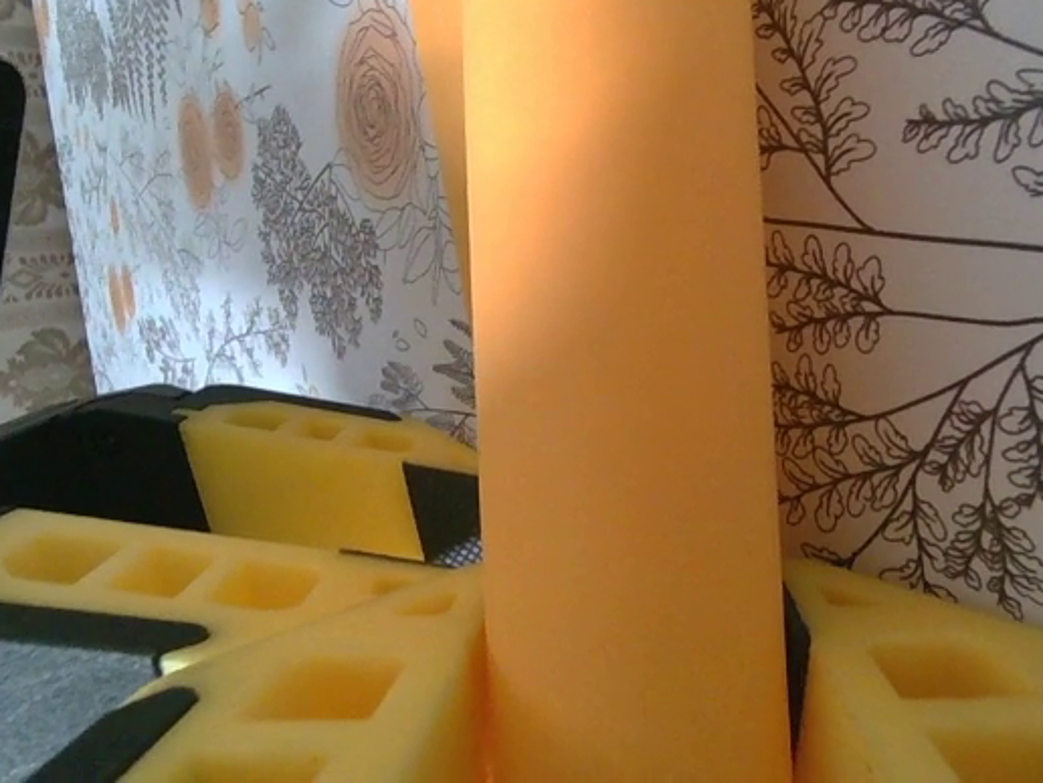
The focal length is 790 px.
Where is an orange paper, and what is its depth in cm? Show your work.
Location: (609, 73)
Edge pixels: (473, 303), (763, 291)
Size in the image = sqrt((763 - 473)**2 + (303 - 291)**2) = 290 px
True size ~ 2.7 cm
Distance = focal length * true size / size in the image = 790 * 2.7 / 290 = 7.4 cm
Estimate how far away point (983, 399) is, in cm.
7.5
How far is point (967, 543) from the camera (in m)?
0.08
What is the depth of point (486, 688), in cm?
7.4
